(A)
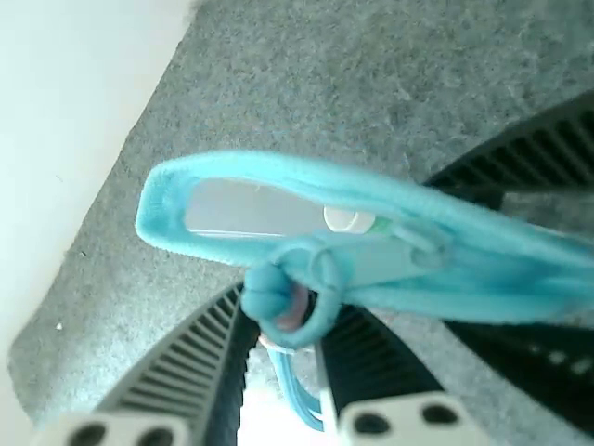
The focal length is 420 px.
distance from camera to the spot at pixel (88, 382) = 49.0 cm
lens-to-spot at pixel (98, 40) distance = 38.3 cm
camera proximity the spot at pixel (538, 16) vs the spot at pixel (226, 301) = The spot at pixel (226, 301)
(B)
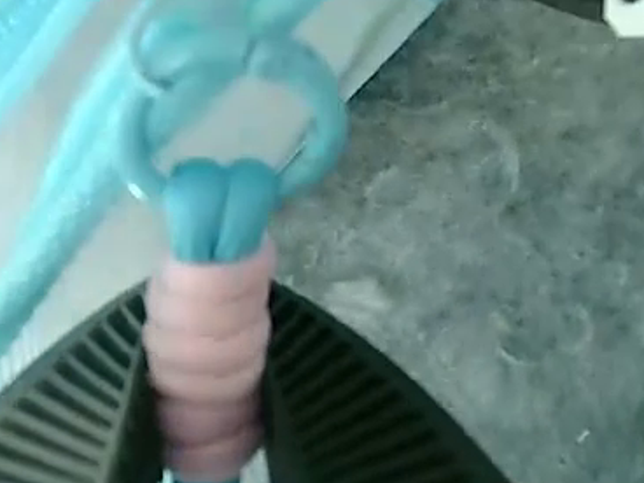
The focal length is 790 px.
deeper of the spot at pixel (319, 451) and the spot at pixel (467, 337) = The spot at pixel (467, 337)
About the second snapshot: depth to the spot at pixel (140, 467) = 9.9 cm
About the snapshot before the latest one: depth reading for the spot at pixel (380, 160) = 30.5 cm
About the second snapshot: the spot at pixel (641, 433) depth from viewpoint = 26.6 cm
